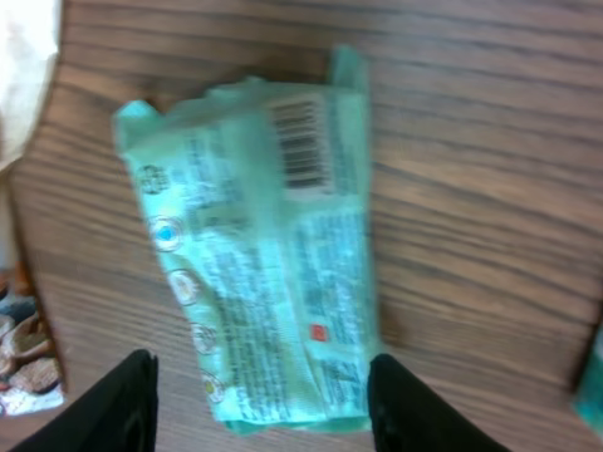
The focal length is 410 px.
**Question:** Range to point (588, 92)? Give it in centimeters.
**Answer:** Roughly 13.1 centimeters from the viewpoint.

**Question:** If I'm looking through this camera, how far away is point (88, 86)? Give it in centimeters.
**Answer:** It's roughly 13.6 centimeters from the lens.

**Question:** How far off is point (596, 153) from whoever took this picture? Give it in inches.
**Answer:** It's roughly 5.4 inches from the lens.

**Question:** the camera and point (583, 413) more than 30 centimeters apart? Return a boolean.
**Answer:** false

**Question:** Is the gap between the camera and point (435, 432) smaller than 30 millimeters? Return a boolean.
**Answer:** false

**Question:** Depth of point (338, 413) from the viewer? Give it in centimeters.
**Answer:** I'd estimate 14.2 centimeters.

